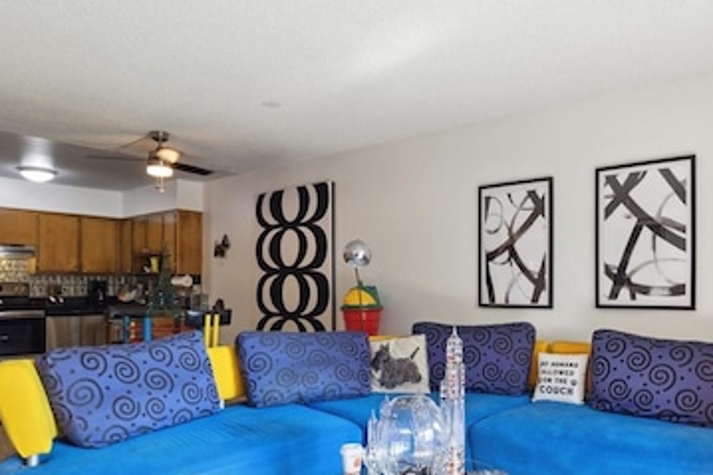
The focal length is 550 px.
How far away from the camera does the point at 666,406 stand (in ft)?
8.13

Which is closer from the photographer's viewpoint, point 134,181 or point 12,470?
point 12,470

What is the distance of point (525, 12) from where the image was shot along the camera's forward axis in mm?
2450

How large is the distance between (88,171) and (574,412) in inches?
230

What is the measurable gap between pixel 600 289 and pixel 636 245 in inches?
14.3

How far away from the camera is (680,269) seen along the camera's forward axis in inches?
116

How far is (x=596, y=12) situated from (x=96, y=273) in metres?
6.99

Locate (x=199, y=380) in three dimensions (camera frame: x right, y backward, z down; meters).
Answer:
(-0.79, -2.97, 0.75)

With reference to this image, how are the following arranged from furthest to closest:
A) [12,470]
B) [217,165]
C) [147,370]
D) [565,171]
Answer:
[217,165] > [565,171] > [147,370] > [12,470]

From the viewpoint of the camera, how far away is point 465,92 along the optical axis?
3508mm

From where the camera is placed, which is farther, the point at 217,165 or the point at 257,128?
the point at 217,165

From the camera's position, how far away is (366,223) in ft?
16.1

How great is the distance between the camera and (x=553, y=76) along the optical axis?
3.16m

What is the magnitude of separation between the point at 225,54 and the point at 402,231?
2.03 m

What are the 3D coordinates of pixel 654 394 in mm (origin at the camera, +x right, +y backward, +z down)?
(1522, -2532, 800)

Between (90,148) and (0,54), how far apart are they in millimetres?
2144

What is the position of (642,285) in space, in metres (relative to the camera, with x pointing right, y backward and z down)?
(1.77, -3.12, 0.29)

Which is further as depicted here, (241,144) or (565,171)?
(241,144)

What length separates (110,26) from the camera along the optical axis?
9.51ft

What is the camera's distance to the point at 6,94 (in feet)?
13.0

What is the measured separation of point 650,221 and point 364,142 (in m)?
2.49

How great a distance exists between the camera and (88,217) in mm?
7602

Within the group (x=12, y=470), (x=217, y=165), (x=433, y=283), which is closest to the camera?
(x=12, y=470)
